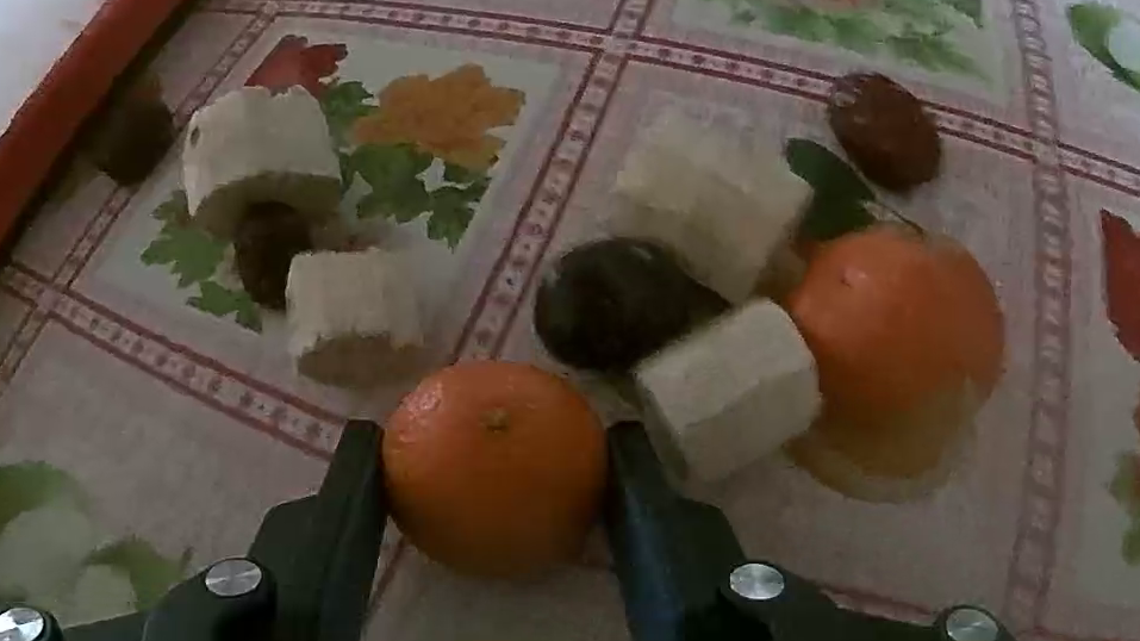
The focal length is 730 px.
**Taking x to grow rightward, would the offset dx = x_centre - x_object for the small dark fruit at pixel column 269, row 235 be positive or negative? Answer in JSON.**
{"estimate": "positive"}

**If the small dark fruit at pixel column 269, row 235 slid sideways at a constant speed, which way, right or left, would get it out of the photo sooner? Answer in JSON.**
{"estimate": "left"}

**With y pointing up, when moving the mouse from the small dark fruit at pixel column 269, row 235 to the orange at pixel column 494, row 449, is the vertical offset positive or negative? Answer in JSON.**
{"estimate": "negative"}

